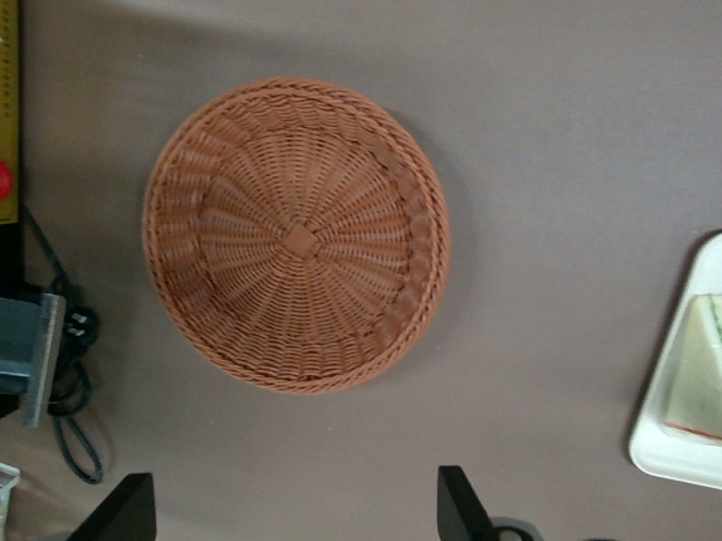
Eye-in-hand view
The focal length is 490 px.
Width-wise, the basket at pixel <297, 228> comes in at 0.289 meters.
The basket at pixel <297, 228> lies at roughly 0.484 meters from the camera.
